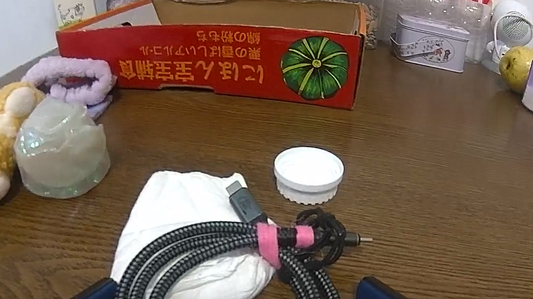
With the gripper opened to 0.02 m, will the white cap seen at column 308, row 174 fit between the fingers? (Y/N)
N
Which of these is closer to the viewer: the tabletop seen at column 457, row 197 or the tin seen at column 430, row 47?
The tabletop
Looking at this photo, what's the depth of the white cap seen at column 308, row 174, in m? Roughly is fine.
0.21 m
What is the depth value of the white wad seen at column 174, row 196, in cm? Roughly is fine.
20 cm
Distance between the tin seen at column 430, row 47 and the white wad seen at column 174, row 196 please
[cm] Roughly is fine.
43 cm
